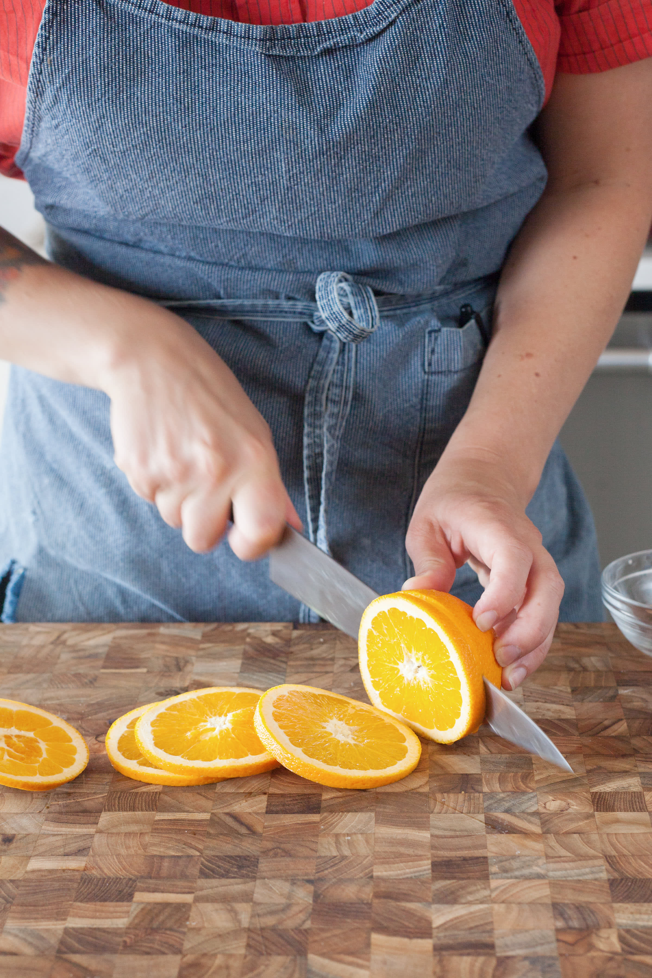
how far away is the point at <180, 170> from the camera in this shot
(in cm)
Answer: It's about 66.8 centimetres away.
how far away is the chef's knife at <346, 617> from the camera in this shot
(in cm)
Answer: It's about 69.3 centimetres away.
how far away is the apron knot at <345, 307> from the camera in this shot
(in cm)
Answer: It's about 71.5 centimetres away.
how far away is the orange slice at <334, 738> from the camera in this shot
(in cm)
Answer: It's about 63.2 centimetres away.
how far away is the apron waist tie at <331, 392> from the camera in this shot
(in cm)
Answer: It's about 74.6 centimetres away.
